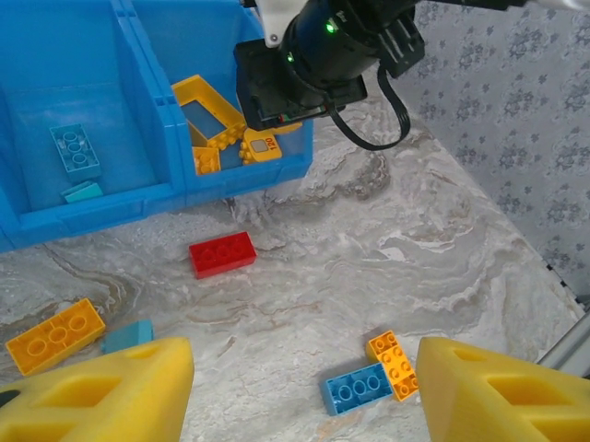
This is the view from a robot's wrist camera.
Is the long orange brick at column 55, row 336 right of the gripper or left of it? Left, no doubt.
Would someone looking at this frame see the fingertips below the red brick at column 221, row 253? Yes.
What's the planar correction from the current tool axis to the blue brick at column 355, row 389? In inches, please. Shift it 2.0 inches to the right and 9.0 inches down.
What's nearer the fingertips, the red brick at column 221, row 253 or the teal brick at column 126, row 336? Nearer: the teal brick
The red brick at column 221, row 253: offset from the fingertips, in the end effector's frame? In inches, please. Using the gripper's own axes, the move from the fingertips to the red brick at column 221, row 253 is 3.3 inches to the left, 4.7 inches down and 10.0 inches forward.
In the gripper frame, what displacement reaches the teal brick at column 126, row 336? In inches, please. The fingertips will meet the teal brick at column 126, row 336 after a gripper-frame move of 5.7 inches to the left, 5.6 inches down and 6.1 inches forward.
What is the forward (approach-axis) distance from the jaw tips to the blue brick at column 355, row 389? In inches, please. Close to 7.0 inches.
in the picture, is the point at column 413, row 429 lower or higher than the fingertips In the picture, the point at column 413, row 429 appears lower than the fingertips.
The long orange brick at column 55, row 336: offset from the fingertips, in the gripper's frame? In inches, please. The fingertips will meet the long orange brick at column 55, row 336 after a gripper-frame move of 8.1 inches to the left, 5.6 inches down and 6.1 inches forward.
